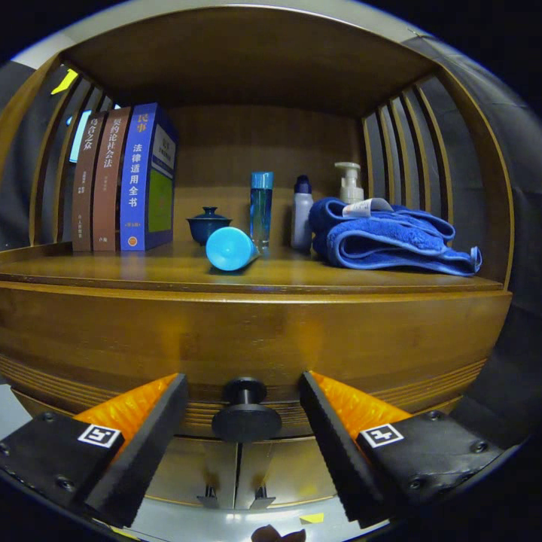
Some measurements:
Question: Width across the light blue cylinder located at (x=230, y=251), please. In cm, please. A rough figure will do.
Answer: Approximately 3 centimeters.

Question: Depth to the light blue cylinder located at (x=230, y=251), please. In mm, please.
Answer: The depth is 170 millimeters.

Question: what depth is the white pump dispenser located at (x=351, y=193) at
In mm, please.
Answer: The white pump dispenser located at (x=351, y=193) sits about 375 millimeters away.

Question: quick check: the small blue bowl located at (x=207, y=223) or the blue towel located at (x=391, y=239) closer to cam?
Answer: The blue towel is nearer.

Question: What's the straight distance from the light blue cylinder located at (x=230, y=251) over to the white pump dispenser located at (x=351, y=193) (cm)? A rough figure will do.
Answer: approx 32 centimeters

